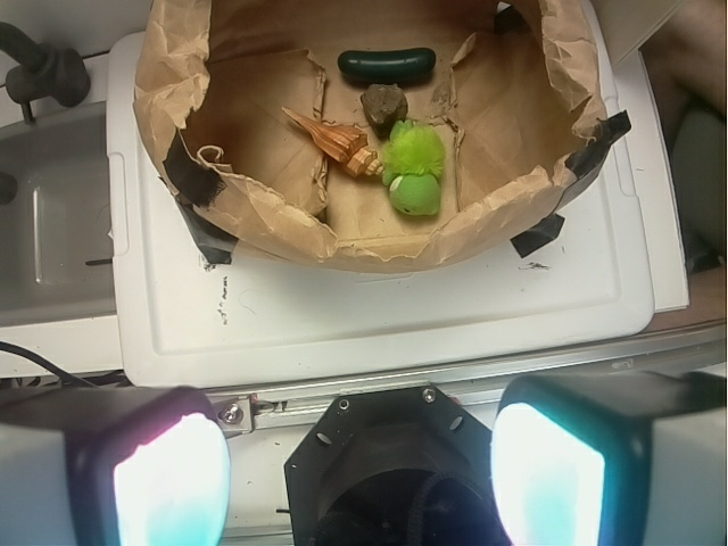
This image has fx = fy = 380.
Report the depth value at point 349,347. Reply in plain English. -> 0.275 m or so.
Locate the pickle and estimate the distance from the camera (m). -> 388,64, 0.271 m
For this image, determine the depth of point 414,166. Reply in plain English. -> That's 0.254 m.
